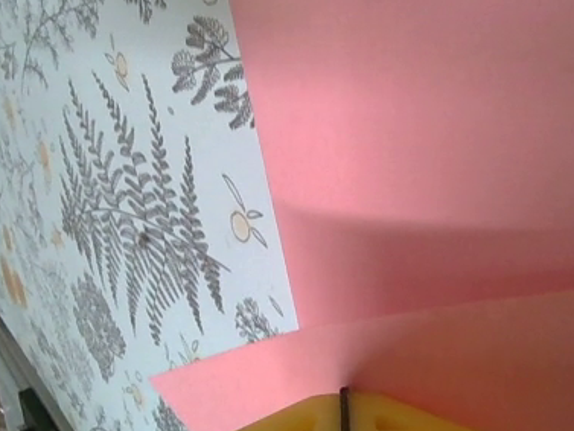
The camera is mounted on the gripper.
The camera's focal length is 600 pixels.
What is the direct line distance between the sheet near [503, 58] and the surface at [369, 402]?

roughly 5.1 cm

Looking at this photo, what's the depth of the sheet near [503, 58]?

It's about 7.6 cm away.

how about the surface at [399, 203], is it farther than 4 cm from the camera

yes

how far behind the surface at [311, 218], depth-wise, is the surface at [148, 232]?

Something like 8.1 cm.

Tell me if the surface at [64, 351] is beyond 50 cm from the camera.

no

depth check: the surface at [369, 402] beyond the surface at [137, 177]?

no

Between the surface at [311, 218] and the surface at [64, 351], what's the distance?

Roughly 29.0 cm.

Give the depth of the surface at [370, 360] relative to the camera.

9.1 cm or so.

